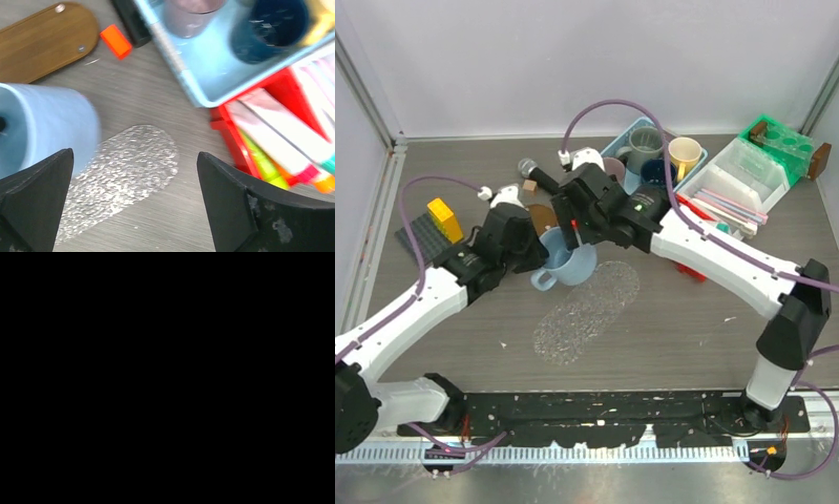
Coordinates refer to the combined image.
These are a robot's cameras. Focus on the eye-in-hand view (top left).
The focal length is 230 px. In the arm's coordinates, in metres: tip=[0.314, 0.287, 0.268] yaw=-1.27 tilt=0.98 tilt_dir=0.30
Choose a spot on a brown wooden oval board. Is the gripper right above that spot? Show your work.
Brown wooden oval board: pixel (11, 54)
Where the gripper would land: (136, 153)
Offset right in the picture ≈ -0.205 m
Offset up in the picture ≈ 0.160 m
Picture right, in the arm's axes = (cos(yaw), sin(yaw)) = (cos(-1.27), sin(-1.27)) = (0.296, -0.955)
Picture up, in the arm's axes = (-sin(yaw), cos(yaw)) = (0.955, 0.296)
Move = offset right · picture right + offset up · picture up = -0.205 · (0.296, -0.955) + 0.160 · (0.955, 0.296) = (0.092, 0.243) m
Target = tip + move = (0.314, 0.287) + (0.092, 0.243) = (0.406, 0.530) m
Length of the move = √(0.092² + 0.243²) = 0.260 m
Lined up (within 0.02 m)? 0.260 ≥ 0.02, so no
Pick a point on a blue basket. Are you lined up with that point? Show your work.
Blue basket: pixel (210, 81)
Where the gripper would land: (136, 153)
Offset right in the picture ≈ 0.126 m
Offset up in the picture ≈ 0.125 m
Picture right, in the arm's axes = (cos(yaw), sin(yaw)) = (cos(-1.27), sin(-1.27)) = (0.296, -0.955)
Picture up, in the arm's axes = (-sin(yaw), cos(yaw)) = (0.955, 0.296)
Move = offset right · picture right + offset up · picture up = 0.126 · (0.296, -0.955) + 0.125 · (0.955, 0.296) = (0.157, -0.083) m
Target = tip + move = (0.314, 0.287) + (0.157, -0.083) = (0.471, 0.204) m
Length of the move = √(0.157² + (-0.083)²) = 0.178 m
Lined up (within 0.02 m)? 0.178 ≥ 0.02, so no
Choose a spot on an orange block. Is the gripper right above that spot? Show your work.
Orange block: pixel (116, 40)
Where the gripper would land: (136, 153)
Offset right in the picture ≈ -0.035 m
Offset up in the picture ≈ 0.184 m
Picture right, in the arm's axes = (cos(yaw), sin(yaw)) = (cos(-1.27), sin(-1.27)) = (0.296, -0.955)
Picture up, in the arm's axes = (-sin(yaw), cos(yaw)) = (0.955, 0.296)
Move = offset right · picture right + offset up · picture up = -0.035 · (0.296, -0.955) + 0.184 · (0.955, 0.296) = (0.165, 0.088) m
Target = tip + move = (0.314, 0.287) + (0.165, 0.088) = (0.479, 0.375) m
Length of the move = √(0.165² + 0.088²) = 0.187 m
Lined up (within 0.02 m)? 0.187 ≥ 0.02, so no
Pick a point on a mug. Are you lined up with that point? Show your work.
Mug: pixel (43, 124)
Where the gripper would land: (136, 153)
Offset right in the picture ≈ -0.073 m
Offset up in the picture ≈ 0.024 m
Picture right, in the arm's axes = (cos(yaw), sin(yaw)) = (cos(-1.27), sin(-1.27)) = (0.296, -0.955)
Picture up, in the arm's axes = (-sin(yaw), cos(yaw)) = (0.955, 0.296)
Move = offset right · picture right + offset up · picture up = -0.073 · (0.296, -0.955) + 0.024 · (0.955, 0.296) = (0.001, 0.077) m
Target = tip + move = (0.314, 0.287) + (0.001, 0.077) = (0.315, 0.364) m
Length of the move = √(0.001² + 0.077²) = 0.077 m
Lined up (within 0.02 m)? 0.077 ≥ 0.02, so no
